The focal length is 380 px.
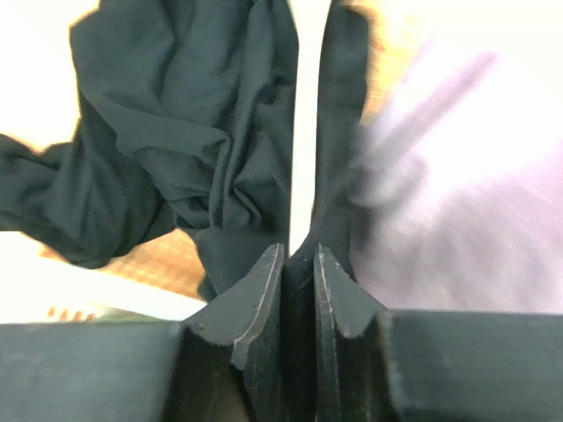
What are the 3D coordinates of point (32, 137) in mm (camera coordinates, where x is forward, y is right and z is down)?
(308, -199, -59)

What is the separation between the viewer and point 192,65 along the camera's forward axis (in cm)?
25.9

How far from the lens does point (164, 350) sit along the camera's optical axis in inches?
1.32

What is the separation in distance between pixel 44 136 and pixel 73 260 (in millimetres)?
105

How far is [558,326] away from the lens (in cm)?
3.2

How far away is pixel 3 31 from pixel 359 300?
1.181ft

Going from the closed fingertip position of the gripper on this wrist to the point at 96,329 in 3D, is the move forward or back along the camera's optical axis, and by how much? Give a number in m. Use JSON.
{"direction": "back", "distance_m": 0.115}

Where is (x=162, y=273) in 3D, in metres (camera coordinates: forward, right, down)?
(0.306, -0.094, 0.050)

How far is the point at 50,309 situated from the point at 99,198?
103 millimetres

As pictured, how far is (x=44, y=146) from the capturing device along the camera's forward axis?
309 millimetres

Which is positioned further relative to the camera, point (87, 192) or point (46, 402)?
point (87, 192)

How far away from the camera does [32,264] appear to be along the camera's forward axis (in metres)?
0.29

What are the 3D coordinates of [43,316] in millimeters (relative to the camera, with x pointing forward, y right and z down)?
(298, -184, 82)

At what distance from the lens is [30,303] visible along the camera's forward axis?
0.971 feet

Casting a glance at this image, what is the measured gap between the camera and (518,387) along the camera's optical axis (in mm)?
29

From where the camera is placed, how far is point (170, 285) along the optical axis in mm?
307

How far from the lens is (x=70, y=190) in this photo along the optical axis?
0.27 m

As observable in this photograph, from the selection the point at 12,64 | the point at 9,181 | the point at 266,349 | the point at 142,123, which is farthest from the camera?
the point at 12,64

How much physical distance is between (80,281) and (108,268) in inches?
0.92

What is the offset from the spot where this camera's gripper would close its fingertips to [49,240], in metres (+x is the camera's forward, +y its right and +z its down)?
(0.130, -0.174, 0.004)

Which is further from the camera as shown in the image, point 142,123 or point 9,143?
point 9,143

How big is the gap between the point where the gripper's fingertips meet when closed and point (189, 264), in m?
0.18

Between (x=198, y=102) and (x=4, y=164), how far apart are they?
15.6 cm

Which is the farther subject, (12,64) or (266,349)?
(12,64)

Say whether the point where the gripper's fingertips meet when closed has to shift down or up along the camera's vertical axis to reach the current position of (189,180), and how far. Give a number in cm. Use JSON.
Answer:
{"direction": "up", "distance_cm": 3.8}

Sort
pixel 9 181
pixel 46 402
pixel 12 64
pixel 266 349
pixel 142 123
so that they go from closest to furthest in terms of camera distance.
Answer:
pixel 46 402
pixel 266 349
pixel 142 123
pixel 9 181
pixel 12 64
